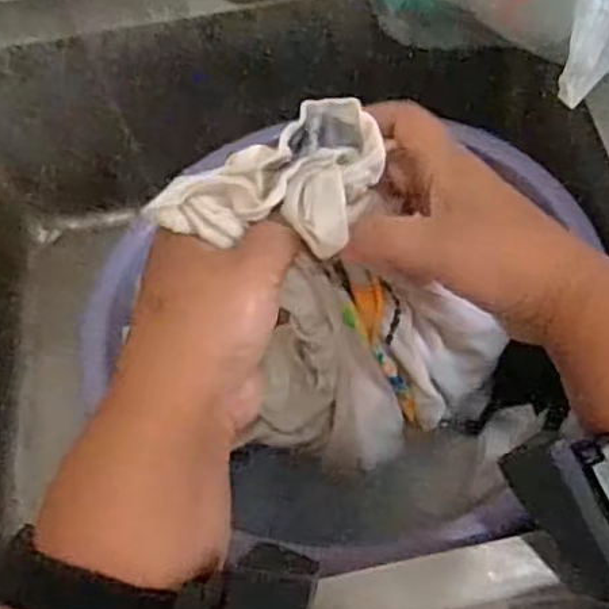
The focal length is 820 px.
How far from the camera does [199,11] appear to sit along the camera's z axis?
0.596 meters

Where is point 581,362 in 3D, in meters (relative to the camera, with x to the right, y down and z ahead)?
(0.114, 0.024, 0.323)

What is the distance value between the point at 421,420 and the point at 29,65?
375 mm

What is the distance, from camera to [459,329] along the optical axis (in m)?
0.455

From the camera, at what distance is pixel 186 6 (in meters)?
0.598

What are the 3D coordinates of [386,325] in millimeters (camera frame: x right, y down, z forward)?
(44, 11, 431)

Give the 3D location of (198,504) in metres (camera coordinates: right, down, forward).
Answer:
(-0.040, 0.077, 0.329)

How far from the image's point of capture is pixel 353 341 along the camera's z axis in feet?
1.405

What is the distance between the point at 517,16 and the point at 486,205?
229 millimetres

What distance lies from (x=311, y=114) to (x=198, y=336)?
11.0cm

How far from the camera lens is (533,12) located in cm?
50.3

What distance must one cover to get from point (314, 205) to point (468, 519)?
7.97 inches

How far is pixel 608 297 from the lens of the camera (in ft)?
1.033

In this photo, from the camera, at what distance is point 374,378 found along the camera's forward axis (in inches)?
17.73

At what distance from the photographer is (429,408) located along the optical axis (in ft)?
1.554

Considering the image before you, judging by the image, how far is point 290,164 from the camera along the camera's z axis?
365 millimetres
